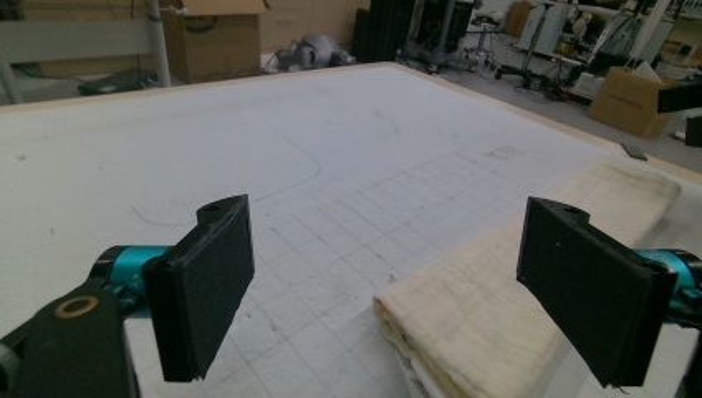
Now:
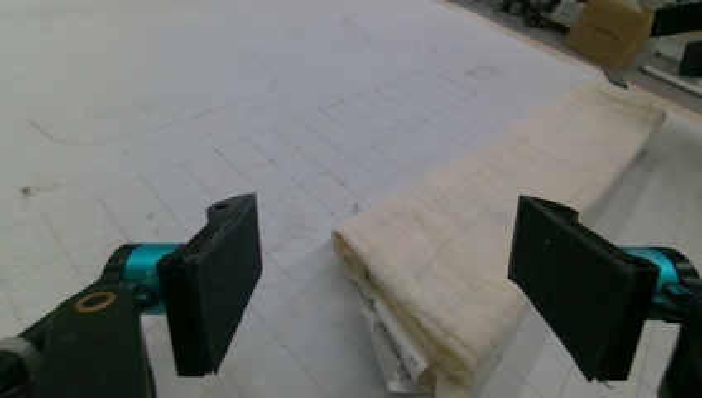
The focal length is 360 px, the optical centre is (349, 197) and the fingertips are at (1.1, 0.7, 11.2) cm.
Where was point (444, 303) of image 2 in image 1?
[472, 361]
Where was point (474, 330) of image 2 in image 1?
[500, 386]
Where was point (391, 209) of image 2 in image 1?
[422, 279]
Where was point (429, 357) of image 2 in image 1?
out of view
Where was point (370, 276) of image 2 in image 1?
[406, 337]
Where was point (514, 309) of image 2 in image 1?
[536, 368]
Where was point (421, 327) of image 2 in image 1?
[452, 382]
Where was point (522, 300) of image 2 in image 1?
[544, 361]
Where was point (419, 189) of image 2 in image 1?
[447, 261]
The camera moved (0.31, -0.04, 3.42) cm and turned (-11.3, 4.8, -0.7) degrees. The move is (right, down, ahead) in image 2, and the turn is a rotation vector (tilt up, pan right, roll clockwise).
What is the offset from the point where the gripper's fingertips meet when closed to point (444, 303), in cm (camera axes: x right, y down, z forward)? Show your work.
Match in image 1: (472, 361)
Lens distortion: small
With the camera's turn undone = (472, 361) rotated by (11.3, -4.8, 0.7) degrees = (431, 280)
Parallax in y = 280 - 303 = -23 px
Pixels from centre = 280 - 197 = 83 px
Depth = (focal length × move down - pixels from centre × move ahead) / parallax = (360 × (-0.04) - 83 × 3.42) / (-23) = (-14.4 - 283.86) / (-23) = -298.26 / (-23) = 13.0 cm
Right of the camera = (x - centre x) × depth / focal length = (444 - 349) × 13.0 / 360 = 3.4 cm
Down from the camera = (y - centre y) × depth / focal length = (303 - 197) × 13.0 / 360 = 3.8 cm
From the fingertips = (right, down, depth) - fingertips = (3.4, 3.8, 13.0) - (1.1, 0.7, 11.2) = (2.3, 3.1, 1.8) cm
Is that point where the fingertips would close? no
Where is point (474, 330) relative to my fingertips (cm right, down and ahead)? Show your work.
Match in image 1: (500, 386)
Lens distortion: small
With the camera's turn undone = (500, 386) rotated by (11.3, -4.8, 0.7) degrees = (454, 300)
Parallax in y = 300 - 330 = -30 px
Pixels from centre = 300 - 197 = 103 px
Depth = (focal length × move down - pixels from centre × move ahead) / parallax = (360 × (-0.04) - 103 × 3.42) / (-30) = (-14.4 - 352.26) / (-30) = -366.66 / (-30) = 12.2 cm
Right of the camera = (x - centre x) × depth / focal length = (474 - 349) × 12.2 / 360 = 4.2 cm
Down from the camera = (y - centre y) × depth / focal length = (330 - 197) × 12.2 / 360 = 4.5 cm
From the fingertips = (right, down, depth) - fingertips = (4.2, 4.5, 12.2) - (1.1, 0.7, 11.2) = (3.1, 3.8, 1.0) cm
Is that point where the fingertips would close? no
